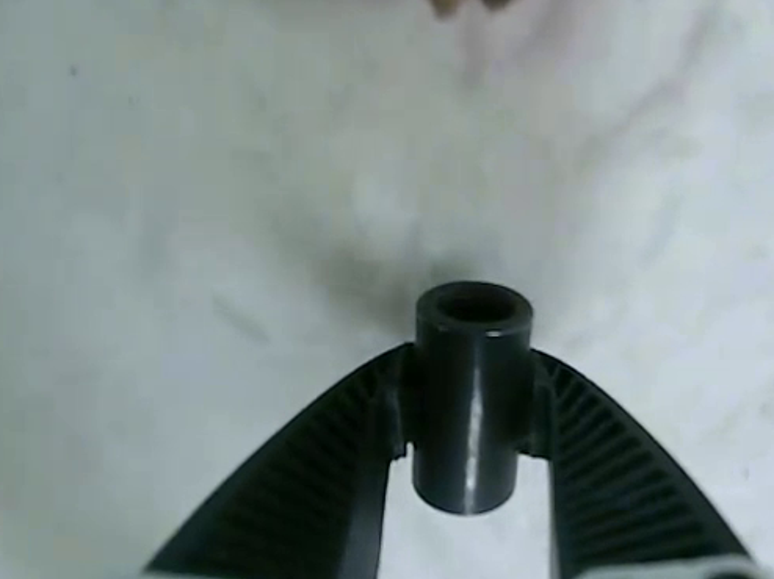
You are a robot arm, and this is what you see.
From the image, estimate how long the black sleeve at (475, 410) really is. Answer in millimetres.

40 millimetres

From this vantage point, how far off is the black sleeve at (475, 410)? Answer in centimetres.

12 centimetres

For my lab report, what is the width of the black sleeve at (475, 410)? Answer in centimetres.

2 centimetres

